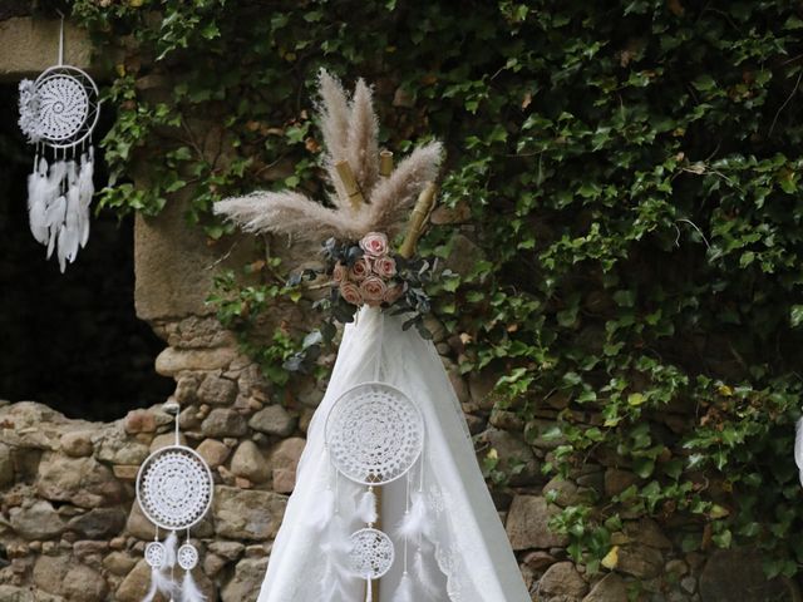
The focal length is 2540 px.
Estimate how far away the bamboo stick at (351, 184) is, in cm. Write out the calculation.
Opposite edges: (340, 160), (360, 208)
True size: about 12.9 cm
Apparent size = sqrt((360 - 340)^2 + (208 - 160)^2) = 52 px
Depth = focal length * true size / apparent size = 2540 * 12.9 / 52 = 630.1 cm
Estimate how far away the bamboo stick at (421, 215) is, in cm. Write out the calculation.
Opposite edges: (434, 182), (402, 257)
True size: about 21.2 cm
Apparent size = sqrt((434 - 402)^2 + (257 - 182)^2) = 82 px
Depth = focal length * true size / apparent size = 2540 * 21.2 / 82 = 656.7 cm
